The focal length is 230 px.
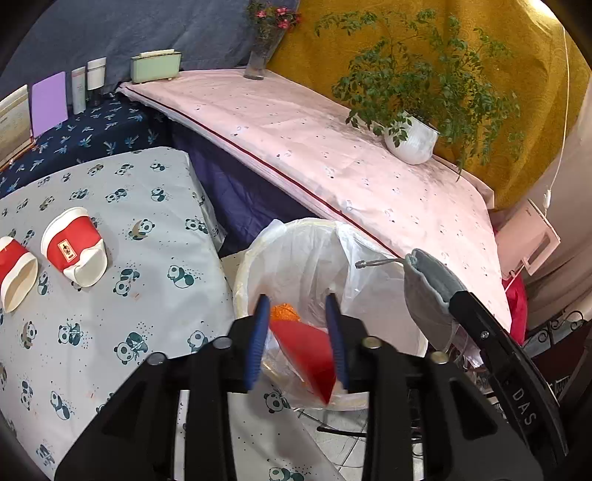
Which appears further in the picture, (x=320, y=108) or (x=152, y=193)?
(x=320, y=108)

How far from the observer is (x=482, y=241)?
459mm

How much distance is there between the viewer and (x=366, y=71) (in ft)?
1.570

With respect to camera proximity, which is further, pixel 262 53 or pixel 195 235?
pixel 262 53

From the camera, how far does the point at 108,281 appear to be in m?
0.184

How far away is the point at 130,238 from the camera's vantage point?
227 mm

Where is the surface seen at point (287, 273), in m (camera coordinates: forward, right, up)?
(0.380, -0.016, -0.056)

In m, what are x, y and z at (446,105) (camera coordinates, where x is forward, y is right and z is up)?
(0.384, 0.355, 0.321)

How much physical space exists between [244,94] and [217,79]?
25.1cm

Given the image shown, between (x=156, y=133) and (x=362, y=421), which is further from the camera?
(x=362, y=421)

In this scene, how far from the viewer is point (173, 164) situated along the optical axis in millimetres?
344

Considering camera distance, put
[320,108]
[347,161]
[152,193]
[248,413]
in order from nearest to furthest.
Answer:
1. [248,413]
2. [152,193]
3. [347,161]
4. [320,108]

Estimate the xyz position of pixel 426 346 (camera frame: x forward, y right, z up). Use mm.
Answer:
(224, 159, -130)

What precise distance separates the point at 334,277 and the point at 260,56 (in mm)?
1006

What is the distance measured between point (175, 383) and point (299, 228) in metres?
0.265

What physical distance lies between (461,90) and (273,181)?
674mm

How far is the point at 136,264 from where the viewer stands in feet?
0.689

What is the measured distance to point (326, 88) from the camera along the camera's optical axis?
86.4cm

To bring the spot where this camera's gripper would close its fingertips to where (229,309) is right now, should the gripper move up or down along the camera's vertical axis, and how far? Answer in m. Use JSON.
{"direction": "down", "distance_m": 0.035}

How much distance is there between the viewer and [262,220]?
688mm

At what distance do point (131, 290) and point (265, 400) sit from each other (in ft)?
0.568

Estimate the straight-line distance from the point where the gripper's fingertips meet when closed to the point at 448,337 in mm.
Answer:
128

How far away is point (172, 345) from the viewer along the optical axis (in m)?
0.171

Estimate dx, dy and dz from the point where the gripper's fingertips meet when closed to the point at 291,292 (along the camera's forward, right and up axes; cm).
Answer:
(29.1, -1.0, -6.2)

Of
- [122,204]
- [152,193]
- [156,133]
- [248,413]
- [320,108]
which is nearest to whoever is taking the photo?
[248,413]

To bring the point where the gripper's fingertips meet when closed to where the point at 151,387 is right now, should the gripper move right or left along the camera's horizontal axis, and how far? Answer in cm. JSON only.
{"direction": "left", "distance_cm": 4.5}

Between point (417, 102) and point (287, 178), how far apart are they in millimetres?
528
